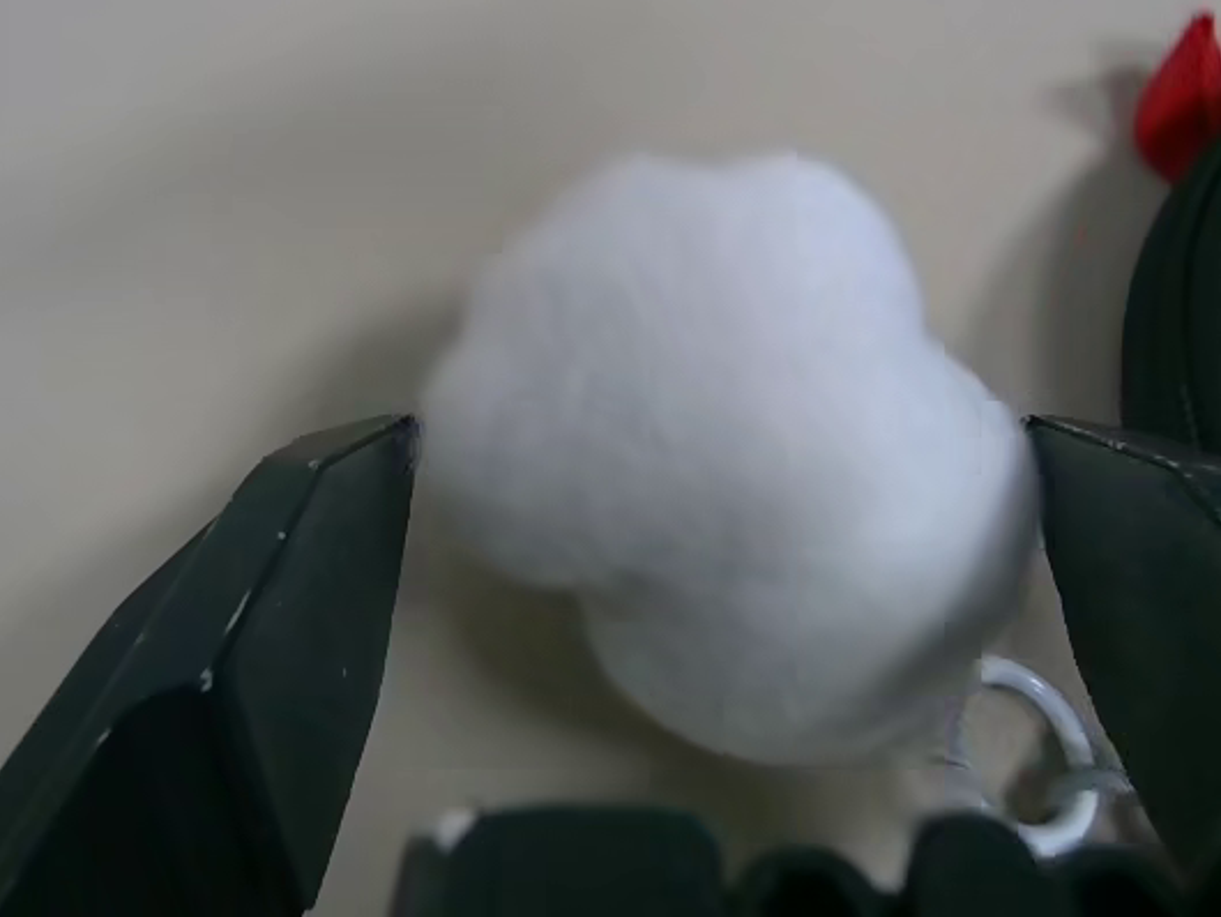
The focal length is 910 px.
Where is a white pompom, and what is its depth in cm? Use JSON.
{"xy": [731, 468], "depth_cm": 7.9}
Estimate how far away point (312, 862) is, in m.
0.069
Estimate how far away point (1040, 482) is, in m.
0.098
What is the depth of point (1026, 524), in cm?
9.2
